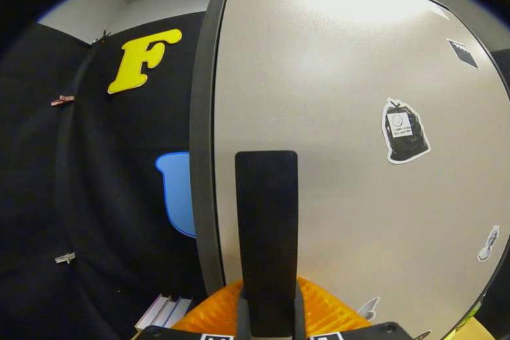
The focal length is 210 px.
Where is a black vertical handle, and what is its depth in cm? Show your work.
Location: (265, 168)
Edges: (240, 243), (297, 243)
Span in pixels = 297 - 240 = 57 px
True span ≈ 2.8 cm
Distance = focal length * true span / span in pixels = 210 * 2.8 / 57 = 10.3 cm
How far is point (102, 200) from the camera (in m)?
0.53
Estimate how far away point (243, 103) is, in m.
0.13
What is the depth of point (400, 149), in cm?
13.0
